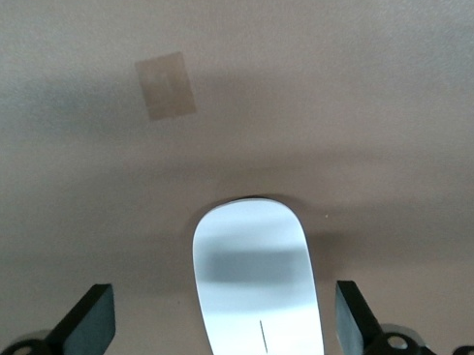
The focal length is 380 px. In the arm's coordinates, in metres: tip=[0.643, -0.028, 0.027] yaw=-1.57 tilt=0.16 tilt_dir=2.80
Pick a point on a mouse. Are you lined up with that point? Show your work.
Mouse: at (252, 265)
Going straight down, the gripper lands at: (231, 263)
Error right in the picture ~ 0.011 m
Error up in the picture ~ -0.001 m
Picture right, in the arm's axes = (cos(yaw), sin(yaw)) = (cos(-1.57), sin(-1.57)) = (0.001, -1.000)
Picture up, in the arm's axes = (-sin(yaw), cos(yaw)) = (1.000, 0.001)
Move = error right * picture right + error up * picture up = 0.011 * (0.001, -1.000) + (-0.001) * (1.000, 0.001) = (-0.001, -0.011) m
Target = tip + move = (0.643, -0.028) + (-0.001, -0.011) = (0.642, -0.039) m
Length of the move = sqrt((-0.001)**2 + (-0.011)**2) = 0.011 m
Lined up (within 0.02 m)? 0.011 < 0.02, so yes
